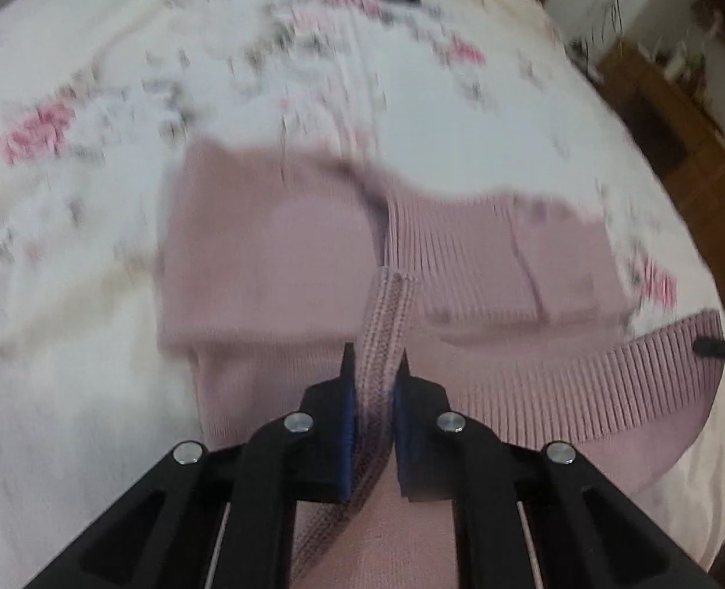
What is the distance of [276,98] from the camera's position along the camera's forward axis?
0.355m

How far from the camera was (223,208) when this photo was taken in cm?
25.9

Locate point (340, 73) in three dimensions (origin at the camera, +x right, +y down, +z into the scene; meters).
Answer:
(-0.032, -0.298, 0.416)

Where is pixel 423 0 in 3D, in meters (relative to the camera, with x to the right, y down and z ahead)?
(0.149, -0.741, 0.667)

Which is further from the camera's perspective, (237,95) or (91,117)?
(237,95)

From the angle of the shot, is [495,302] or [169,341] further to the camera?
[495,302]

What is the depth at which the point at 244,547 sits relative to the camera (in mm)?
48

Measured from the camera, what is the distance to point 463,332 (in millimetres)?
295

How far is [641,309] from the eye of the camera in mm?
394

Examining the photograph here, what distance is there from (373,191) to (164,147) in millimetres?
205

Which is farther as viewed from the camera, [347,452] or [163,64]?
[163,64]

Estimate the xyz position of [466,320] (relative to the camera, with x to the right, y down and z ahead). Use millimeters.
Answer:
(90, 23, 301)

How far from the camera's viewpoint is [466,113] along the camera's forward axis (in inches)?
18.65

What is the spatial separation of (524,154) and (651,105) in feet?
5.910

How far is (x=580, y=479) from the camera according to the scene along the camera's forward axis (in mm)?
62

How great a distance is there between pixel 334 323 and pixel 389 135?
9.86 inches

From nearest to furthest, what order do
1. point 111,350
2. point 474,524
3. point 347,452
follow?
point 474,524 < point 347,452 < point 111,350

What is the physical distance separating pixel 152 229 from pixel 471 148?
39.2 cm

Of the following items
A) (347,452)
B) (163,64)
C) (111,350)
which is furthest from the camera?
(163,64)

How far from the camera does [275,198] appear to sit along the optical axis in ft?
0.949

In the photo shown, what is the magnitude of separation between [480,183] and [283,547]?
0.423 meters

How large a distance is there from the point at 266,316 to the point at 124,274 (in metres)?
0.108

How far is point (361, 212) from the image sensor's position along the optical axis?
1.037 feet
